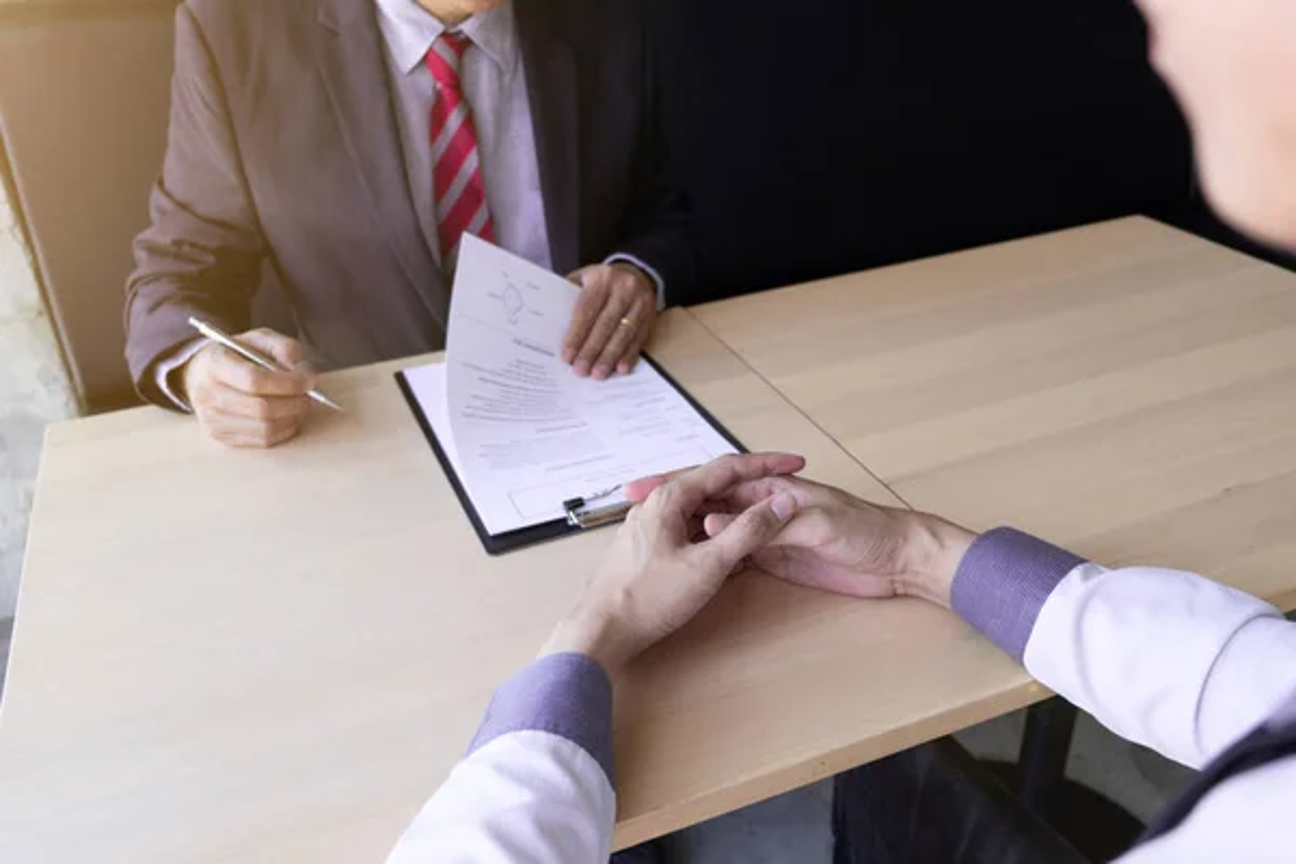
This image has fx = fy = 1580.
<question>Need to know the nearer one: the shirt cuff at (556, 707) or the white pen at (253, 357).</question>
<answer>The shirt cuff.</answer>
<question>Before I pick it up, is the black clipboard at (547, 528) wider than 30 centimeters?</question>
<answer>No.</answer>
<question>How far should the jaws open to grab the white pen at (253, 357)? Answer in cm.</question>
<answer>1.0 centimeters.</answer>
